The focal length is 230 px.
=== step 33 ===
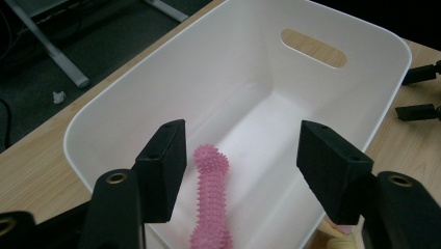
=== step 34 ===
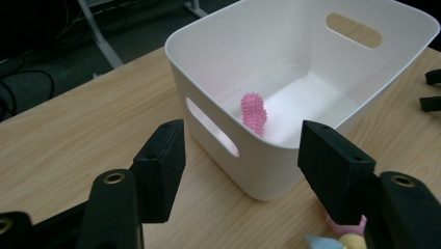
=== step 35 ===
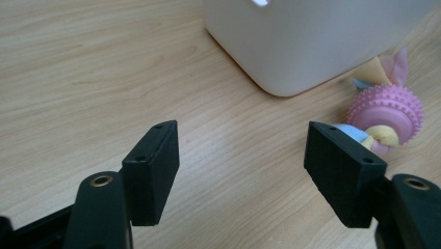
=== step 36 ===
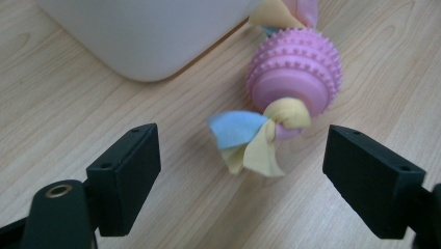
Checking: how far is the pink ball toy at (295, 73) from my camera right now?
11.6 centimeters
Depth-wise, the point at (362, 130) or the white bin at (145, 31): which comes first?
The white bin at (145, 31)
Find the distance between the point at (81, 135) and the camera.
15.0 centimeters
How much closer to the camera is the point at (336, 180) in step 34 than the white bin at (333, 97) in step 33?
21.1 centimeters
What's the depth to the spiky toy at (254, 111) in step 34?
29.0 centimeters
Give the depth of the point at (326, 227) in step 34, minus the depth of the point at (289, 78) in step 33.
-5.4 centimeters
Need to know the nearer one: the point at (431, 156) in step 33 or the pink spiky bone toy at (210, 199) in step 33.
The pink spiky bone toy at (210, 199) in step 33
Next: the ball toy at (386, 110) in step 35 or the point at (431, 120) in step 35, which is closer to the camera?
The ball toy at (386, 110) in step 35
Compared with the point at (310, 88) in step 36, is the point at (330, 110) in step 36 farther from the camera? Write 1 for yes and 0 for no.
1
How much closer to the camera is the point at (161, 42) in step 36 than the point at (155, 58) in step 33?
7.4 centimeters
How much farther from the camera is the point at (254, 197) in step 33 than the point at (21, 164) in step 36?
13.2 centimeters
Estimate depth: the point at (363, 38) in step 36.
20.1 centimeters
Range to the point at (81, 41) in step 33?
142.0 centimeters
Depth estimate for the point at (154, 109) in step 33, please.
23.9 centimeters
